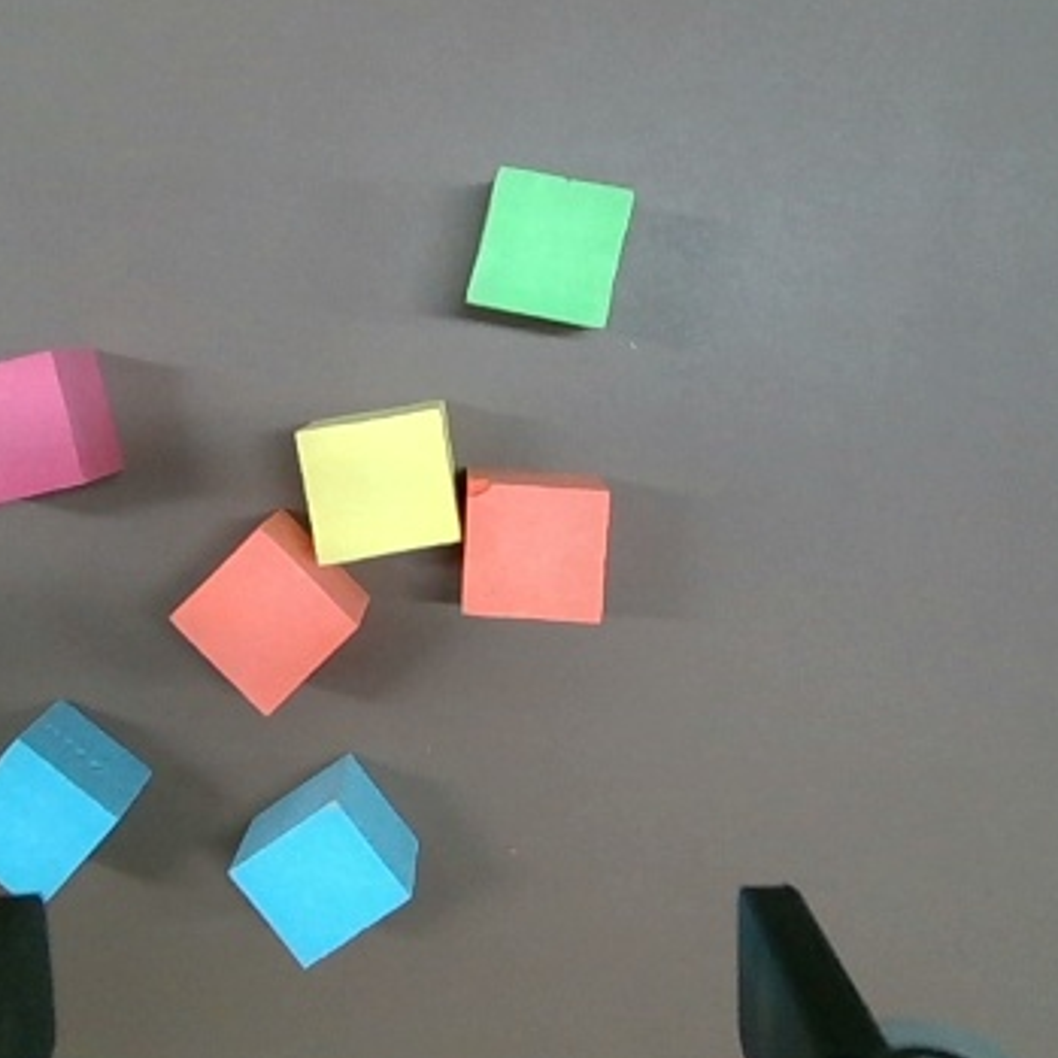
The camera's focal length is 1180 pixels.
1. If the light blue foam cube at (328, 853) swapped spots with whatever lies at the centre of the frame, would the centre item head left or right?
Left.
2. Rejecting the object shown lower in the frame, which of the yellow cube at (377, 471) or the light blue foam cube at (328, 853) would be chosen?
The yellow cube.
